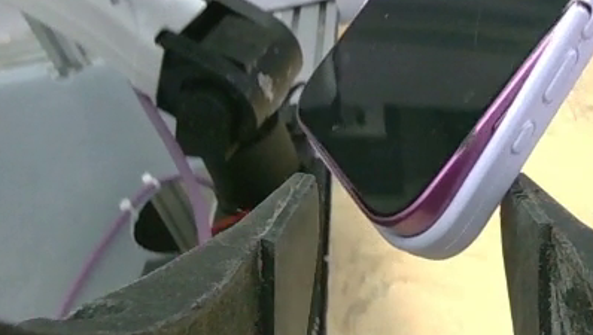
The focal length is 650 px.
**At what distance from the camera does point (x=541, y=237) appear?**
Around 0.099 metres.

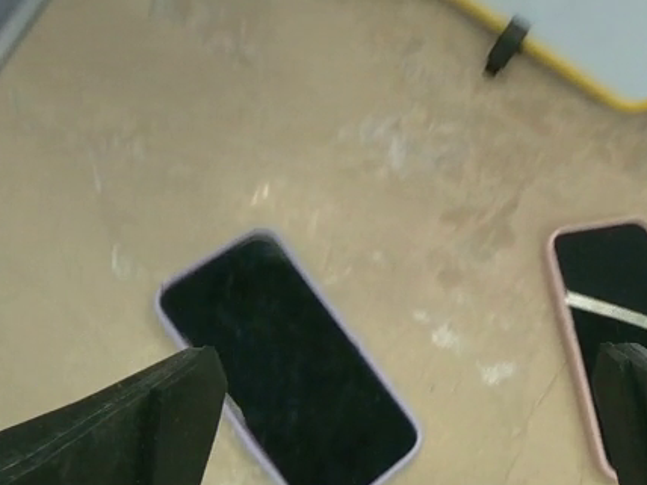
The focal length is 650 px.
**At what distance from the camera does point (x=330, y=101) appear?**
Around 0.407 metres.

